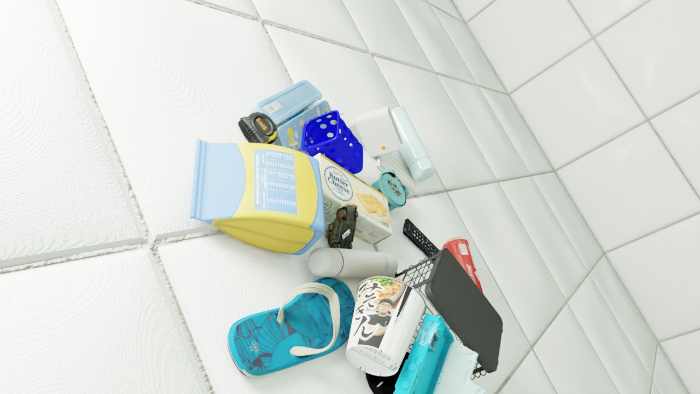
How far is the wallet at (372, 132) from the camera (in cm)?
122.6
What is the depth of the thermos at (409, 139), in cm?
136.0
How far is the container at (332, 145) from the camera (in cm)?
103.3
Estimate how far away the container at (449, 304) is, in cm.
99.3
